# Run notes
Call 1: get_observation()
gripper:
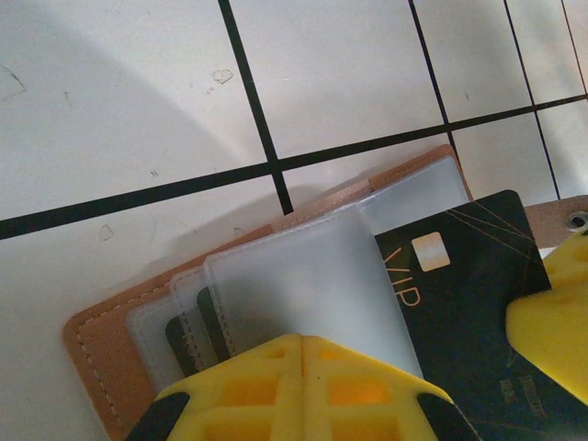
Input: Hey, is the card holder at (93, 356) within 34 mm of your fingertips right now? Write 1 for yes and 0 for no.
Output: 0
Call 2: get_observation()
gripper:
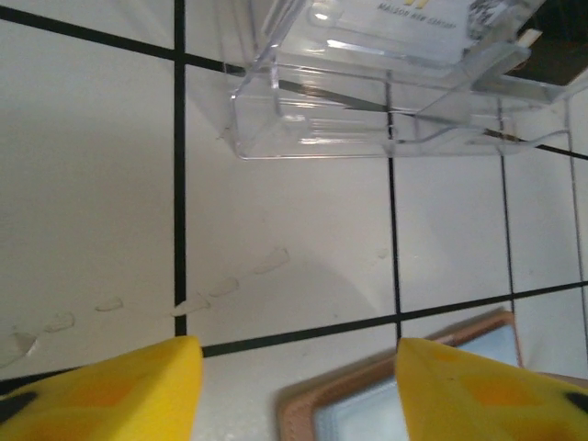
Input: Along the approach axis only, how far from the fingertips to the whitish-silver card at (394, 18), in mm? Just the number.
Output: 67
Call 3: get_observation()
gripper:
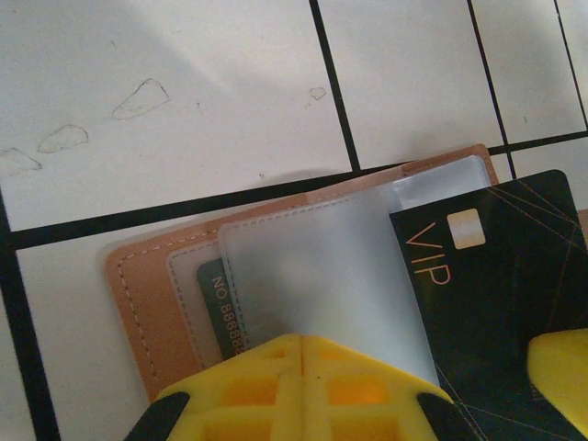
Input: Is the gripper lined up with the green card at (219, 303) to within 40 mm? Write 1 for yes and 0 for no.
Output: 1
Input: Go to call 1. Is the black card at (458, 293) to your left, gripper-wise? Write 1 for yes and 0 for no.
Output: 0
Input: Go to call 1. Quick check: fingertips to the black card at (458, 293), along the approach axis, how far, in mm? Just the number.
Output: 21
